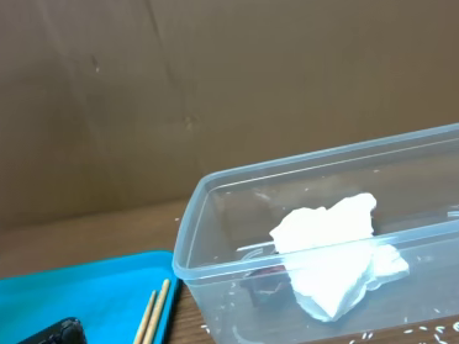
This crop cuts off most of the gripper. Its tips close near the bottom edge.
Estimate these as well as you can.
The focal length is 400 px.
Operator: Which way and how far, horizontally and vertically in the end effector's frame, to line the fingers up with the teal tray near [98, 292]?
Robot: Left: 0.206 metres, down: 0.221 metres.
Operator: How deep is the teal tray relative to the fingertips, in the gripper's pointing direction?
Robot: About 0.295 metres.
